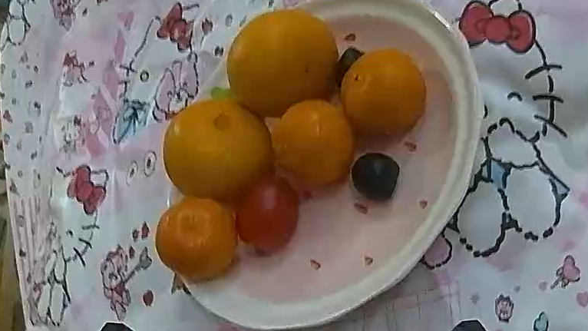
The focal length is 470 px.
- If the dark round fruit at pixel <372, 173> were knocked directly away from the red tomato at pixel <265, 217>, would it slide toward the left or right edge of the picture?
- right
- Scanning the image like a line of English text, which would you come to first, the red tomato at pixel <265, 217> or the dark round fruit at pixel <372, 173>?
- the red tomato
